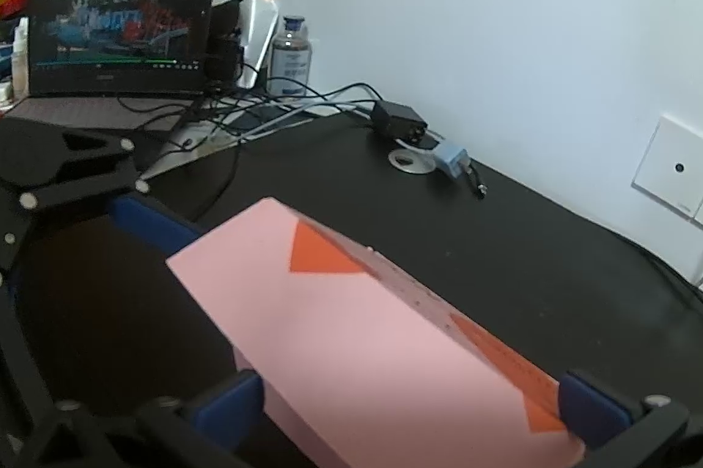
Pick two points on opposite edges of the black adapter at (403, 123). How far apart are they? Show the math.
True size ≈ 7.6 cm
Endpoints: (370, 115), (426, 129)
Size in the image = sqrt((426 - 370)^2 + (129 - 115)^2) = 58 px
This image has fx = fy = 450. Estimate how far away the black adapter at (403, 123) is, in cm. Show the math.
Distance from the camera = focal length * true size / size in the image = 450 * 7.6 / 58 = 59.0 cm
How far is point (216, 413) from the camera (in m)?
0.099
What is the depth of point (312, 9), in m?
0.665
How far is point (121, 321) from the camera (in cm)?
27.6
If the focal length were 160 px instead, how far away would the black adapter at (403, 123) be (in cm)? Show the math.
Distance from the camera = focal length * true size / size in the image = 160 * 7.6 / 58 = 21.0 cm
